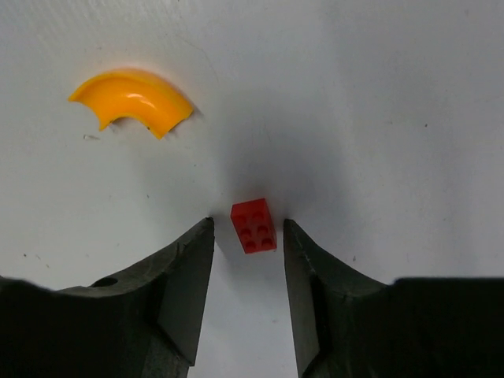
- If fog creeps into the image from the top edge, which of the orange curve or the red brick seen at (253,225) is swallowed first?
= the orange curve
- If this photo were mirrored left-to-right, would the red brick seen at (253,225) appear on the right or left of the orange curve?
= left
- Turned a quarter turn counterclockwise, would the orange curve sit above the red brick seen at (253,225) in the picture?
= no
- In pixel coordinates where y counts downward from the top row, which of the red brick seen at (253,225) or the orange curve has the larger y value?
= the red brick
